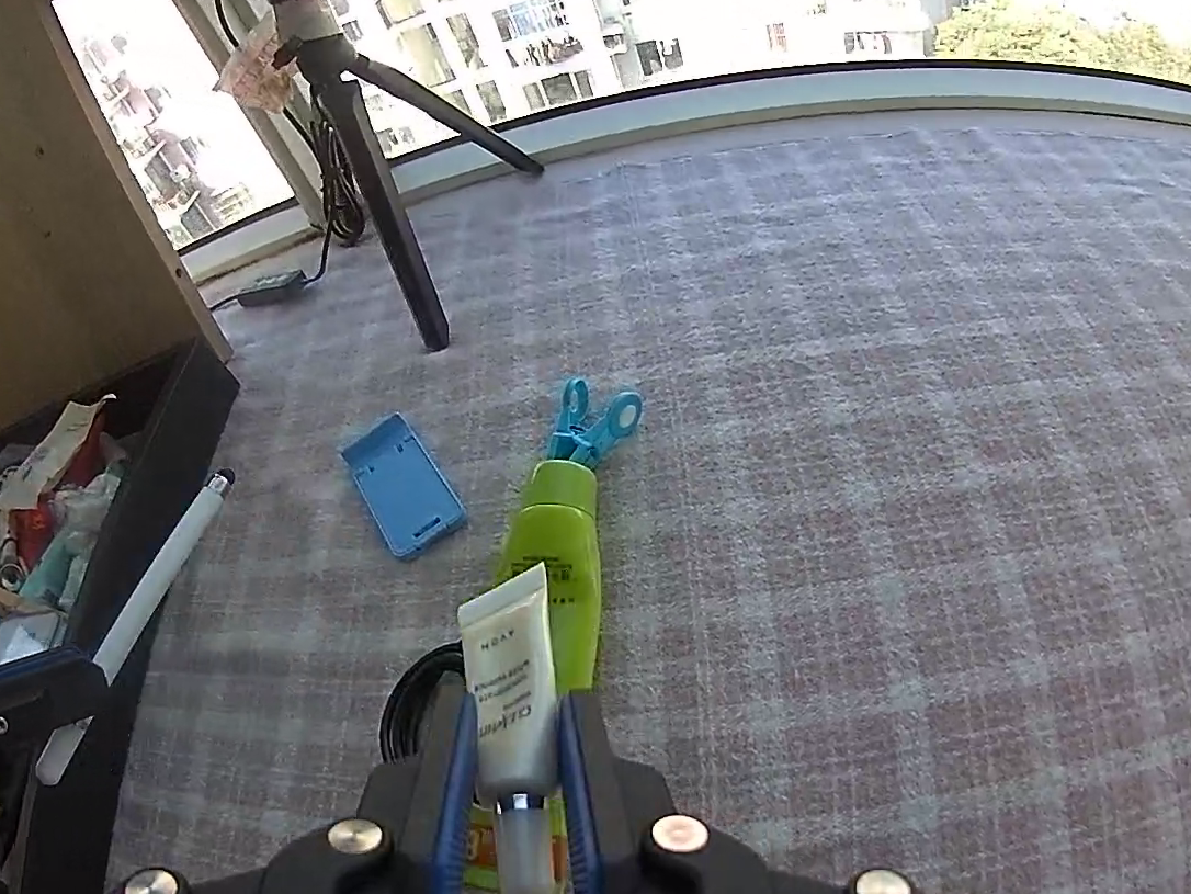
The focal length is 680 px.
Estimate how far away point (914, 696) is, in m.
0.186
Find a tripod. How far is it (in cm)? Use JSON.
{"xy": [316, 44], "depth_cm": 27.6}
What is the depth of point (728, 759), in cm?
19.8
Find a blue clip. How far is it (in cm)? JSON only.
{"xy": [578, 440], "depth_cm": 27.0}
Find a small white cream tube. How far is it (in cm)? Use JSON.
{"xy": [505, 629], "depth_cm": 14.2}
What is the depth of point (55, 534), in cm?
33.2
